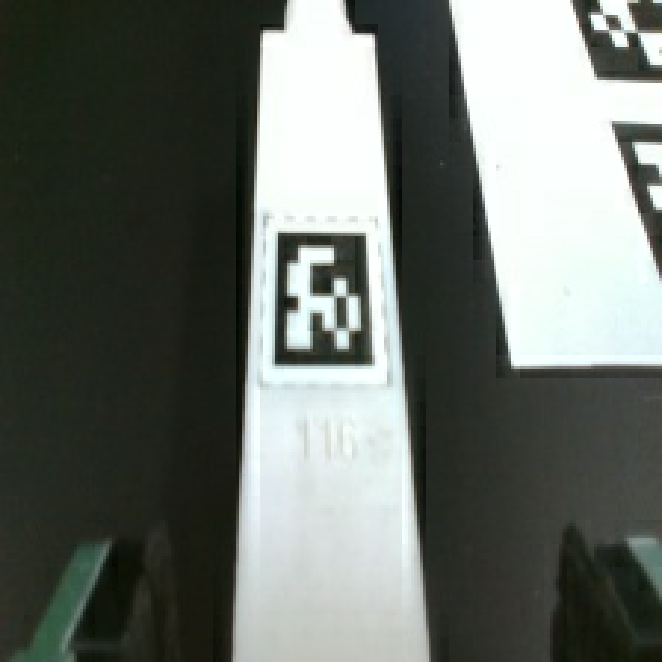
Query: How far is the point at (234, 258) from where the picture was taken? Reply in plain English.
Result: The camera's distance to the point at (234, 258) comes out to 14 centimeters.
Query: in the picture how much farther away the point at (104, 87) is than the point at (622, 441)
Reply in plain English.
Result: The camera's distance to the point at (104, 87) is greater than its distance to the point at (622, 441) by 4 centimeters.
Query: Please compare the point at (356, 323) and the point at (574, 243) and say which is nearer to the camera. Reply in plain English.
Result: Comparing the point at (356, 323) with the point at (574, 243), the nearer to the camera is the point at (356, 323).
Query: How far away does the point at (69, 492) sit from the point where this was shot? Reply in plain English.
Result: The point at (69, 492) appears at a camera distance of 11 centimeters.
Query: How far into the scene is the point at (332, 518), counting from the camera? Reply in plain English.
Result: The point at (332, 518) appears at a camera distance of 8 centimeters.
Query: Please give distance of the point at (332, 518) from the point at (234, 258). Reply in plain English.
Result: The point at (332, 518) and the point at (234, 258) sit about 7 centimeters from each other.
